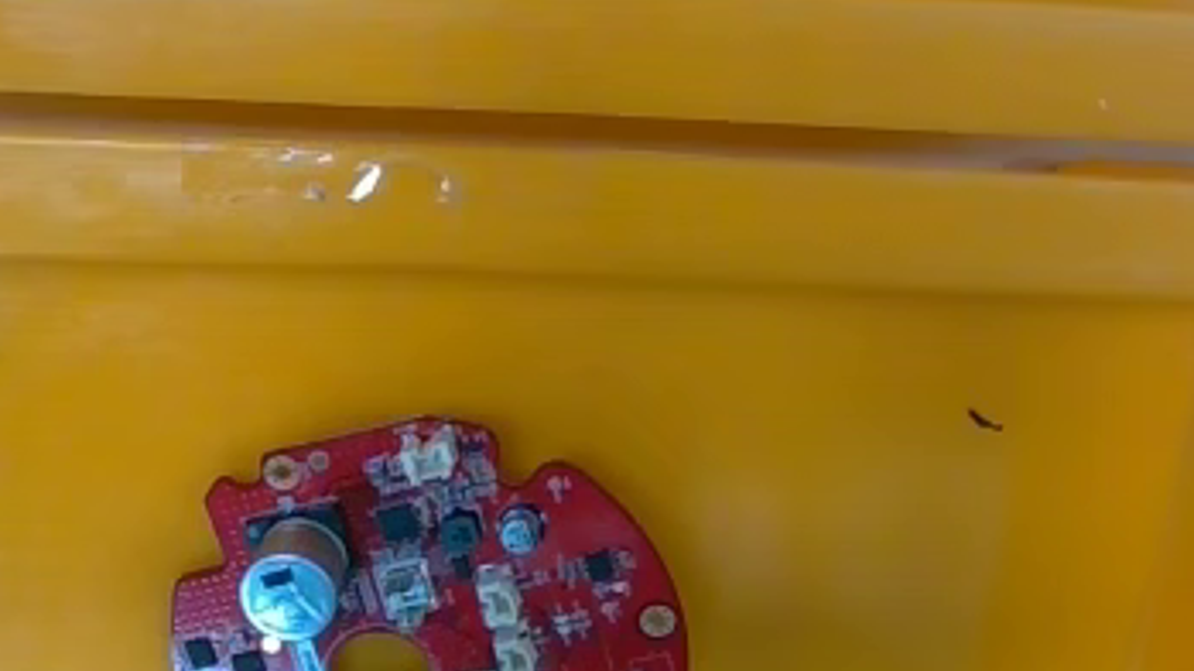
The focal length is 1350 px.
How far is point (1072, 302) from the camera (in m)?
0.234
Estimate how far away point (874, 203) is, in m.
0.160
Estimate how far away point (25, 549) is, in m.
0.235
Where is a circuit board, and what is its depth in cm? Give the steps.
Position in the image: (549, 641)
Edges: (172, 655), (685, 642)
Size in pixels = √((685 - 172)² + (655 - 642)²) = 513 px
Physical size ≈ 9.1 cm
Depth = focal length · physical size / size in pixels = 1350 · 9.1 / 513 = 23.9 cm
